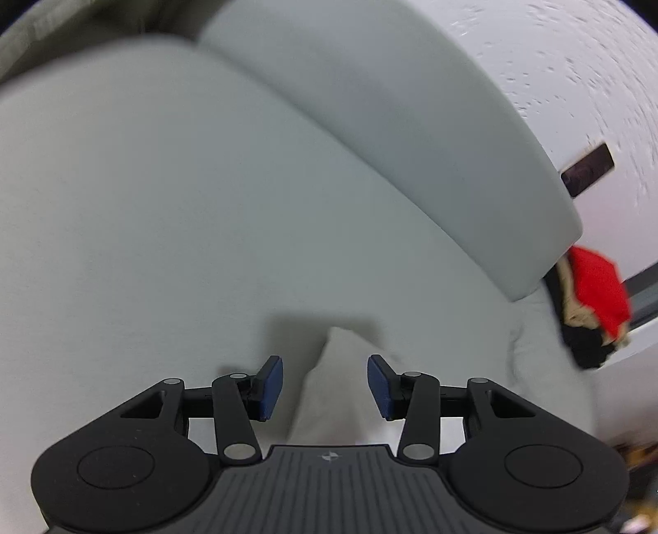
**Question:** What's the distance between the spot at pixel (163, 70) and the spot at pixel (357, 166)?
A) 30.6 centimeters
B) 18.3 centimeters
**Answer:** A)

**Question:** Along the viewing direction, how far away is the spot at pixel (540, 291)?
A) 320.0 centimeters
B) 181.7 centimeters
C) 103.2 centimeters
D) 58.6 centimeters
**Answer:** D)

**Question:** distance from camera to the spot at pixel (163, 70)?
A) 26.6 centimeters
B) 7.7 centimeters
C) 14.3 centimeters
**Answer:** A)

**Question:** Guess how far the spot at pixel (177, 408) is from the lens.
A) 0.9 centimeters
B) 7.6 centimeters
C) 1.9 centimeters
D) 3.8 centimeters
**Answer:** B)

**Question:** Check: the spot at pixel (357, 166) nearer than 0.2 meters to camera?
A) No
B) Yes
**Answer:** A)

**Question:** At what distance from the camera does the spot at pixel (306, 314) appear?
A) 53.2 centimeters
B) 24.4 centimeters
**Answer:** B)

